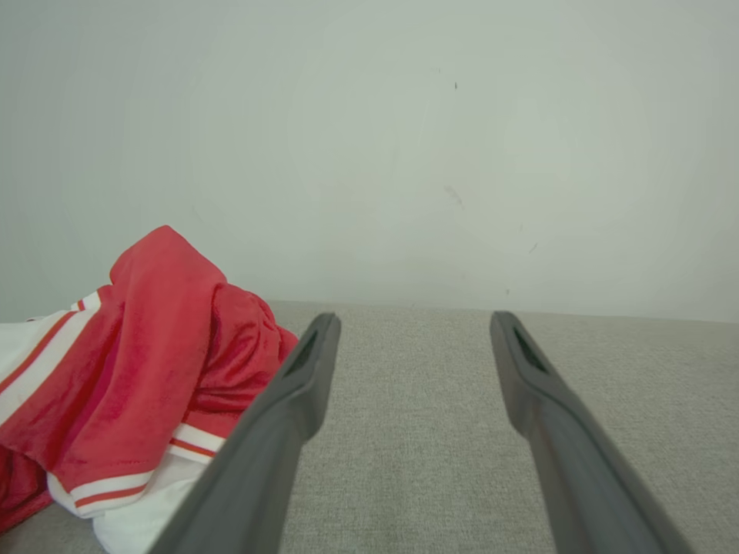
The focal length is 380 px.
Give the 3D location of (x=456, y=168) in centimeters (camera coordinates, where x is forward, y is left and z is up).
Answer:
(59.6, -13.9, 17.4)

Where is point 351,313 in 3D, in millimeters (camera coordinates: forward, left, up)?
(406, 18, -38)

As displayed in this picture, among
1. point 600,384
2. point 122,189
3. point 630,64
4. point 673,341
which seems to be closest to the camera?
point 600,384

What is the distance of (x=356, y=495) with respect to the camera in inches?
8.27

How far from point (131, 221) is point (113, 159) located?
0.099 m

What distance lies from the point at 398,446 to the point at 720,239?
2.529 ft

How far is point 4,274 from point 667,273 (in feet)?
3.963

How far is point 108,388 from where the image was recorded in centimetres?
20.5

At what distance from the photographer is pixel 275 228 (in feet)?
2.127

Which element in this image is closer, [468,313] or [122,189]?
[468,313]

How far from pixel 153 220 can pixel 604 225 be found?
76.3cm

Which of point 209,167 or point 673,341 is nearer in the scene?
point 673,341

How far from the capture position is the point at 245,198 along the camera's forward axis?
62.7 cm

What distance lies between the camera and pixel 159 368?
210 millimetres

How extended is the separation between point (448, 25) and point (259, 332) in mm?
497

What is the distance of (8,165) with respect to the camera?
613 millimetres

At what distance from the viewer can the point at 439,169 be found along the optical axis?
0.598 metres

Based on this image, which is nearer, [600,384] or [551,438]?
[551,438]

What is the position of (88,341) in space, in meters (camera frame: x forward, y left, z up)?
(0.214, 0.149, -0.034)

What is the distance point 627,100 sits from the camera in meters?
0.543

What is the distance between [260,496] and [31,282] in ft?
2.833

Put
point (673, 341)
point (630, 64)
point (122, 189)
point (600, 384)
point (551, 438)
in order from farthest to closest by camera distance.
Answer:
1. point (122, 189)
2. point (630, 64)
3. point (673, 341)
4. point (600, 384)
5. point (551, 438)

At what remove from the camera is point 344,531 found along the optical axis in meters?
0.193
